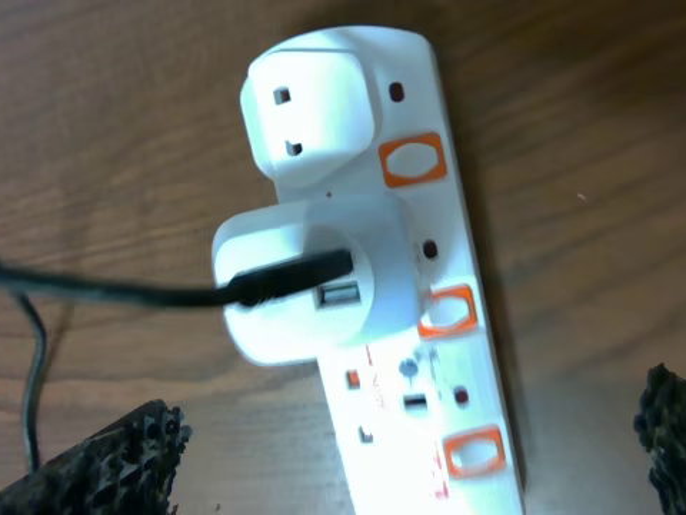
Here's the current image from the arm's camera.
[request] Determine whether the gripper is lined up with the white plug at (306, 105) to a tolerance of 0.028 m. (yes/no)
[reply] No
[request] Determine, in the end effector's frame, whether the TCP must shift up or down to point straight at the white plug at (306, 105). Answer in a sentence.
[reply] For pointing at the white plug at (306, 105), the required vertical shift in the tool frame is up.
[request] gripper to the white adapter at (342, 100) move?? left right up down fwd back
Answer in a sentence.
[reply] The fingertips need to go 0.016 m to the left, 0.054 m up and 0.090 m forward.
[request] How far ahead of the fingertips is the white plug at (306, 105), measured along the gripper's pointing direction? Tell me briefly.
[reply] 0.094 m forward.
